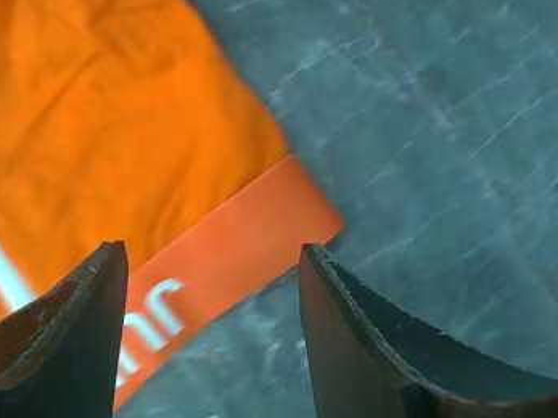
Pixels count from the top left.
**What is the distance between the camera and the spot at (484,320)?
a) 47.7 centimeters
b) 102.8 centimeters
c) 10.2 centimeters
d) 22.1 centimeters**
d)

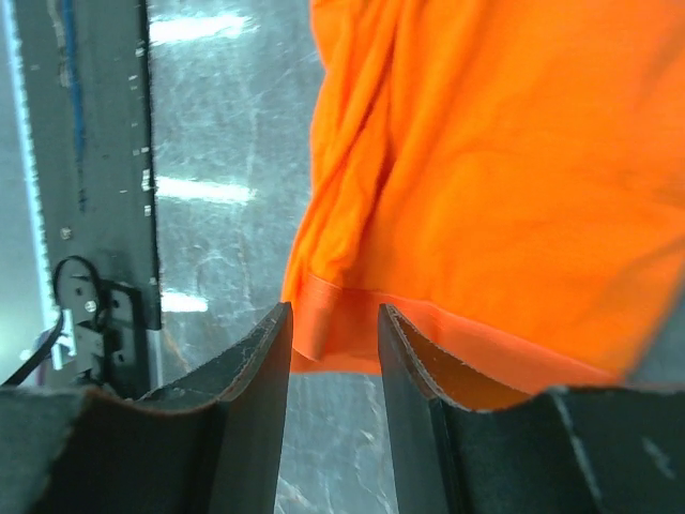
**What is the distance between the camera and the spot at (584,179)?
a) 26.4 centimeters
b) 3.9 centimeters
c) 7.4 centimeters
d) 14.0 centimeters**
d)

